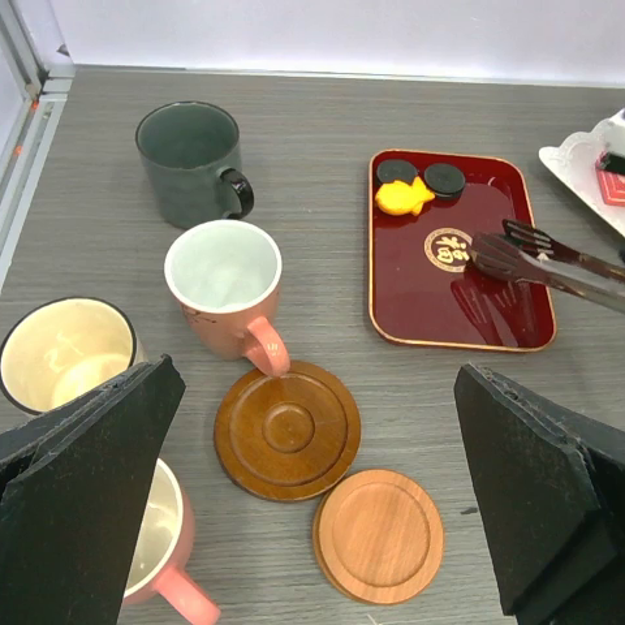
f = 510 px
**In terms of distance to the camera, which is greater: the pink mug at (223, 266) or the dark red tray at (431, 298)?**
dark red tray

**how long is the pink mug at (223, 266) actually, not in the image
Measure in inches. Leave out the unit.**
4.3

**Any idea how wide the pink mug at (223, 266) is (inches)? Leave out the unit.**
2.6

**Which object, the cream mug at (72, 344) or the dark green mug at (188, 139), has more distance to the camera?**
dark green mug

